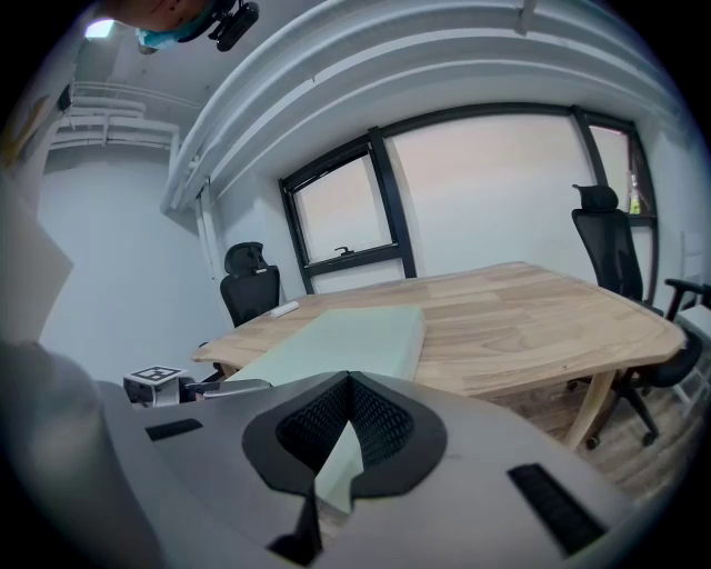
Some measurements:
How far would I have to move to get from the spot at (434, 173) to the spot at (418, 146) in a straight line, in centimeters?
22.2 centimeters
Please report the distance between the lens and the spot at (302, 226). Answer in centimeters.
135.0 centimeters
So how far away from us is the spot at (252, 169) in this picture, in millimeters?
1057 millimeters
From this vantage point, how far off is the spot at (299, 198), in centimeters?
128.5 centimeters
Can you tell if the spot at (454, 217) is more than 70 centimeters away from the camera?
Yep
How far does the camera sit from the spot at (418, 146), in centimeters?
85.9 centimeters
